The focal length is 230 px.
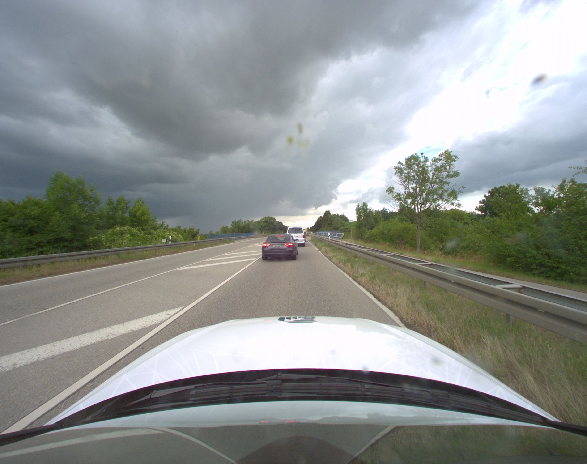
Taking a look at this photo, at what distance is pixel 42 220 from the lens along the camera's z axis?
1304cm

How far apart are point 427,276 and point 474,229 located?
304 inches

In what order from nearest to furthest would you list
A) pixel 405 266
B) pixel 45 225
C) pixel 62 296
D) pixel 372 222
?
pixel 405 266 → pixel 62 296 → pixel 45 225 → pixel 372 222

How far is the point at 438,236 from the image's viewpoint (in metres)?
15.6

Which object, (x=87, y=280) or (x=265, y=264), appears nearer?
(x=87, y=280)

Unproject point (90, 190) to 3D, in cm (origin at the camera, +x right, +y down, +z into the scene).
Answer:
(-1233, -250, 1391)

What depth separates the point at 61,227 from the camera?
12802 mm

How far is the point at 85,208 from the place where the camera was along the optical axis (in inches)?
553

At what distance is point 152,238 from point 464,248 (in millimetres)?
22892

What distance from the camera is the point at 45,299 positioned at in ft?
17.9

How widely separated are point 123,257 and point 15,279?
5633 millimetres

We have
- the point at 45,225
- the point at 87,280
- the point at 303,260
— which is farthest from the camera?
the point at 45,225

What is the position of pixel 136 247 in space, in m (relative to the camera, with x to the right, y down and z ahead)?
(-11.40, 1.10, 16.69)

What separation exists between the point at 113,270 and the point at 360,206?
25553mm

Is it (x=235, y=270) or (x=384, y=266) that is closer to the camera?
(x=384, y=266)

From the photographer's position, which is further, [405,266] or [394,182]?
[394,182]

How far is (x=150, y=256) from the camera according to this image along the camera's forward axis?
1438 cm

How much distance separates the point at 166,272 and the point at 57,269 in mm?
4395

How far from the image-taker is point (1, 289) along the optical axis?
21.2 ft

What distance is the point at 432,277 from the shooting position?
167 inches

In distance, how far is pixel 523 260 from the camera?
695 centimetres

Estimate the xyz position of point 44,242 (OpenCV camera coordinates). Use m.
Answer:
(-13.68, 0.59, 12.63)

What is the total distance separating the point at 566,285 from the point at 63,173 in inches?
877
